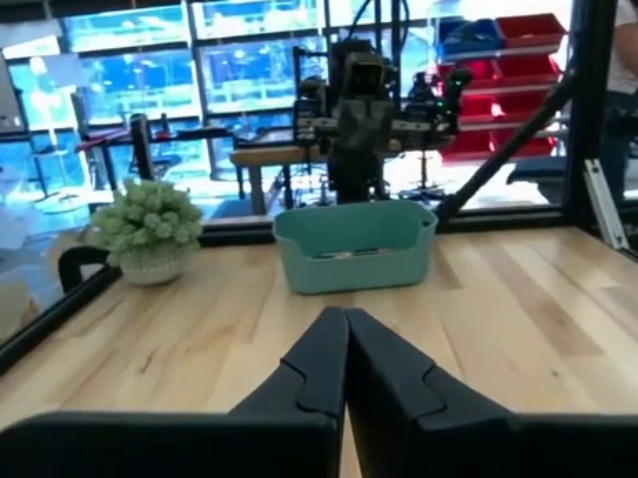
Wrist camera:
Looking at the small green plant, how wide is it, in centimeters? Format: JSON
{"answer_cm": 13.3}
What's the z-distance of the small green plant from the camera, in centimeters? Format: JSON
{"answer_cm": 56.6}
